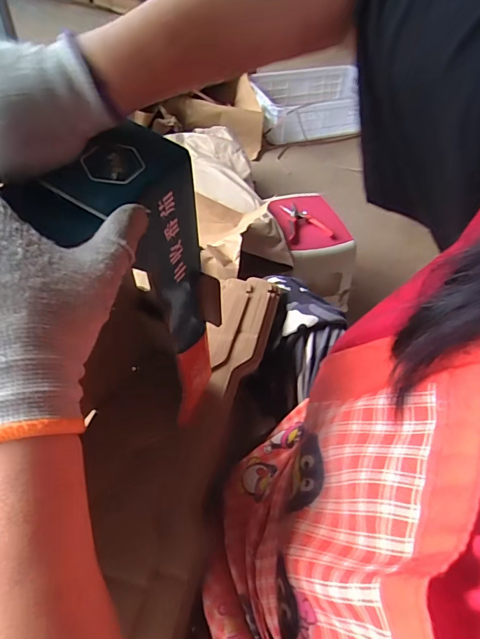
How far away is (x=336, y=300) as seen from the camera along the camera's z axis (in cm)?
121.6

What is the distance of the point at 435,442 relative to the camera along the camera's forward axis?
19.4 centimetres

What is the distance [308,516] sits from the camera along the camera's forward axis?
0.770 ft

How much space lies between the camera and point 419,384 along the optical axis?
214 millimetres

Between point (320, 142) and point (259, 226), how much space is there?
1276 mm

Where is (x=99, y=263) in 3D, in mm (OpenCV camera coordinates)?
(-70, -28, 207)

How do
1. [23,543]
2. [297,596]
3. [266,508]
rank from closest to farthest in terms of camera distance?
[23,543] → [297,596] → [266,508]

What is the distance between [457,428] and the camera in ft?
0.626

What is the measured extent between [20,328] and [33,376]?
21mm

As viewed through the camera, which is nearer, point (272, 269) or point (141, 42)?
point (141, 42)

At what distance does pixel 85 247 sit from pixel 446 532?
0.675ft

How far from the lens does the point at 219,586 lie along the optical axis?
15.46 inches

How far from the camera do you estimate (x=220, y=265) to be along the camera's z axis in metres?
0.704

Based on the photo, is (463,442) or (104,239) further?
(104,239)

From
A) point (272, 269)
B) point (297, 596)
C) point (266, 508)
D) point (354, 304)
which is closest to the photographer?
point (297, 596)

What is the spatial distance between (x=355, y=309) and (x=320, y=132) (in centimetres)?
117.5

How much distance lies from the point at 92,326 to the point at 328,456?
14.9 cm

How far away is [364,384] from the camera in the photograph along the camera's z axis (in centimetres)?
25.6

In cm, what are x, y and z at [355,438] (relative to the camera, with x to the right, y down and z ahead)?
(6.3, 6.5, 22.8)

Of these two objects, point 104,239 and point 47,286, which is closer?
point 47,286

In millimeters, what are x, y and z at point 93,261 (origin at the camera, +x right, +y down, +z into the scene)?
(-73, -29, 207)

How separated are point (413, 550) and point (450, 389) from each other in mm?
75

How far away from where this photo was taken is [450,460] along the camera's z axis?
0.602 feet
